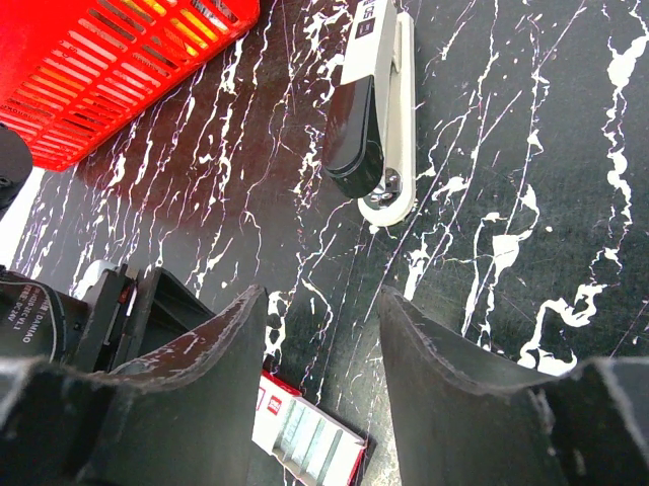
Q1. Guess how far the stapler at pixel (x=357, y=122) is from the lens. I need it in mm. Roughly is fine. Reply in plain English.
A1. That's 208 mm.

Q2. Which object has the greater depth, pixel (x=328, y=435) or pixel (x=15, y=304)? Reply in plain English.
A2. Pixel (x=328, y=435) is further.

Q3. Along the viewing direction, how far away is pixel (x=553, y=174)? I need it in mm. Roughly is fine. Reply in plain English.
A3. The camera is 202 mm from pixel (x=553, y=174).

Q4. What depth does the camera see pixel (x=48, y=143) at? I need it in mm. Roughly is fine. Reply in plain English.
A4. Looks like 481 mm.

